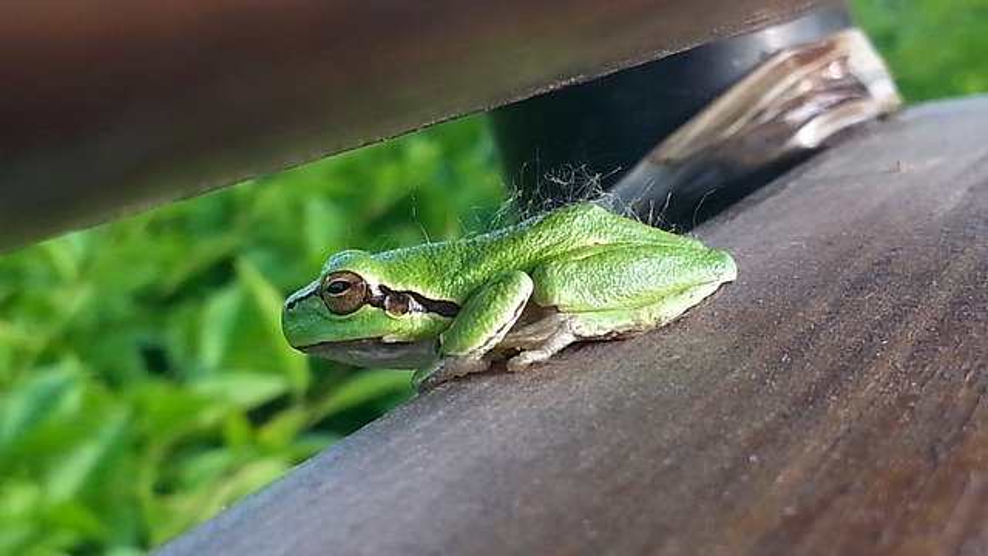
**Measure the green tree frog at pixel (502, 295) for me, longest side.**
4.0 cm.

